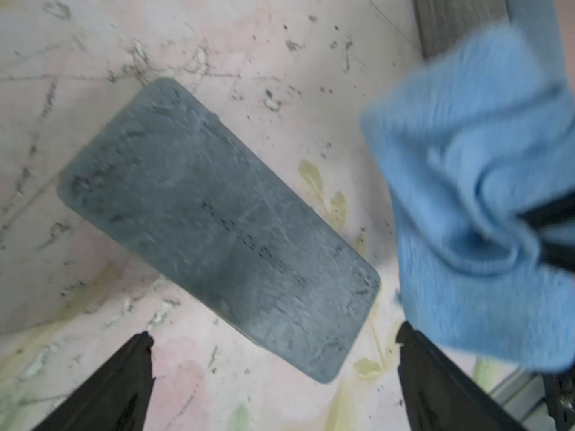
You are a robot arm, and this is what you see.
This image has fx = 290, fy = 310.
Give the lateral move that would center the gripper on the cloth at x=482, y=138. In inches, please. Just the number. Count right as positive.
Answer:
3.0
Up or down, in the image from the gripper's camera, to point the fingers at the cloth at x=482, y=138?
Answer:
up
Teleop check — nudging the hand 1 inch forward, would it still be short of the cloth at x=482, y=138?
Answer:
yes
